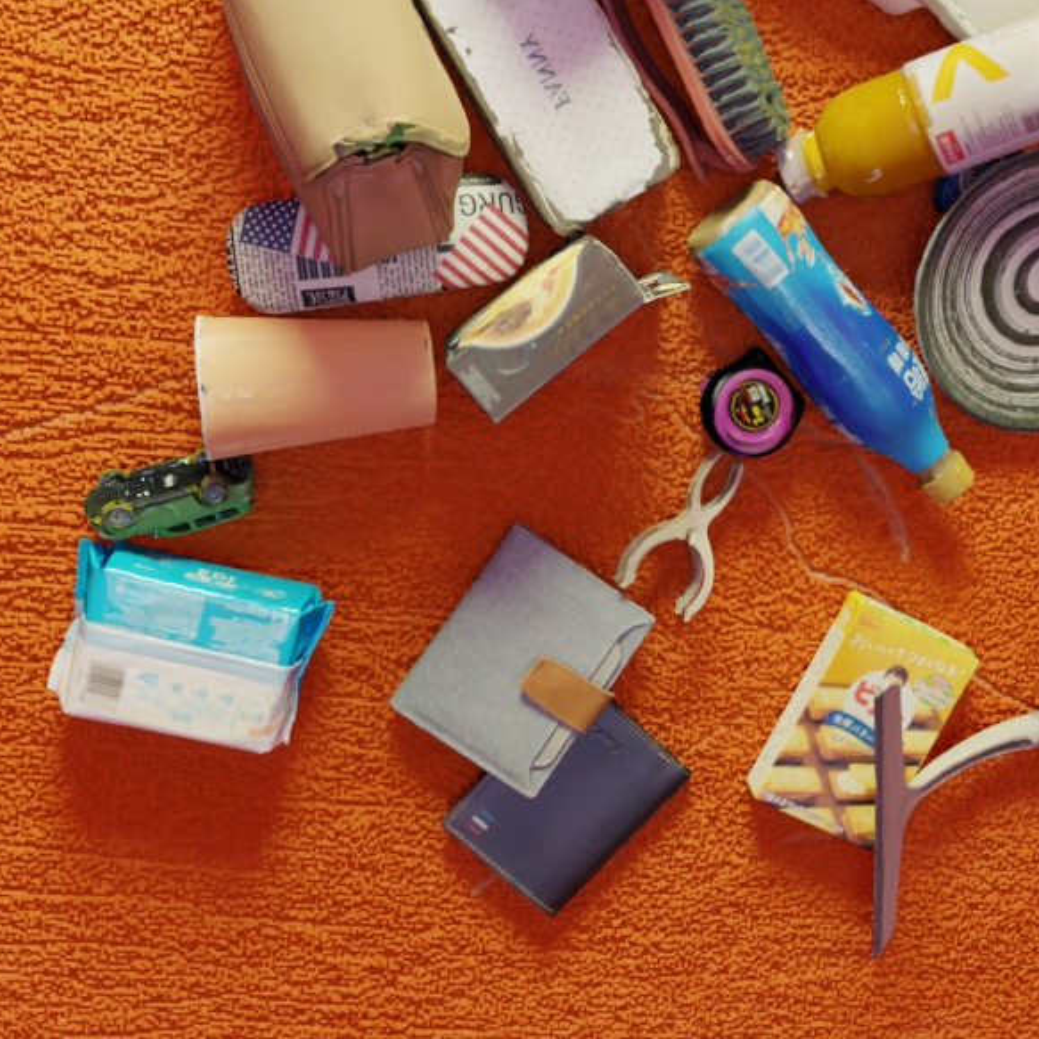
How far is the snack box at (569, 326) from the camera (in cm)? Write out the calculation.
Opposite edges: (477, 404), (665, 271)
Actual size ≈ 12.5 cm
Apparent size = sqrt((665 - 477)^2 + (404 - 271)^2) = 230 px
Focal length ≈ 1640 px
Distance = focal length * actual size / apparent size = 1640 * 12.5 / 230 = 89.1 cm
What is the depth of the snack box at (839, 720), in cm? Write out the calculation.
Opposite edges: (919, 620), (805, 821)
Actual size ≈ 14.3 cm
Apparent size = sqrt((919 - 805)^2 + (821 - 620)^2) = 231 px
Distance = focal length * actual size / apparent size = 1640 * 14.3 / 231 = 101.5 cm
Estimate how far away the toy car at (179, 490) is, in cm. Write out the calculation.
Opposite edges: (85, 513), (254, 479)
Actual size ≈ 9.5 cm
Apparent size = sqrt((254 - 85)^2 + (513 - 479)^2) = 172 px
Distance = focal length * actual size / apparent size = 1640 * 9.5 / 172 = 90.6 cm
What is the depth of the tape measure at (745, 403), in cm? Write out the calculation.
Opposite edges: (717, 369), (779, 449)
Actual size ≈ 5.9 cm
Apparent size = sqrt((779 - 717)^2 + (449 - 369)^2) = 101 px
Distance = focal length * actual size / apparent size = 1640 * 5.9 / 101 = 95.8 cm
